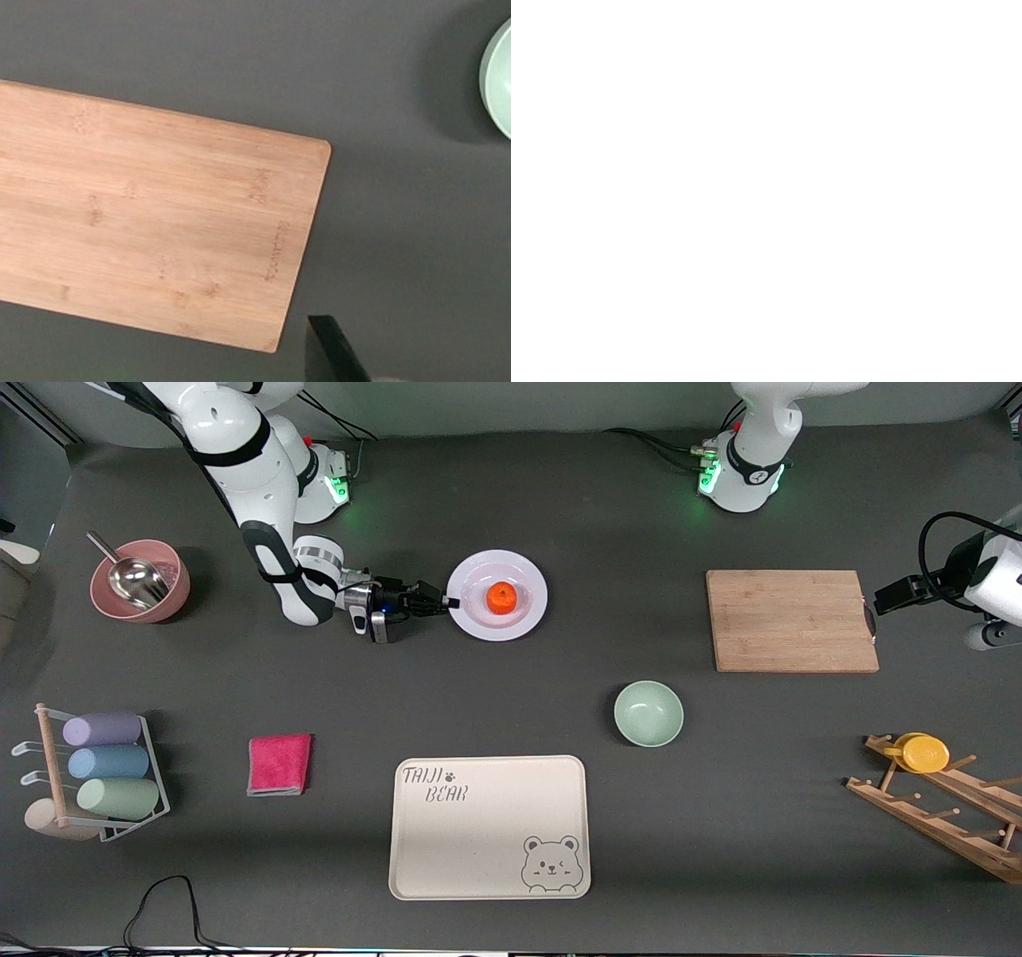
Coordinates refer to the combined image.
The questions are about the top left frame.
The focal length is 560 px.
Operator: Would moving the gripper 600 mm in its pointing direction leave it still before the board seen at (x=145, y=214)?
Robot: No
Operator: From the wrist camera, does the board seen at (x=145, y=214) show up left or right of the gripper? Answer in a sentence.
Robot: Relative to the end effector, the board seen at (x=145, y=214) falls on the left.
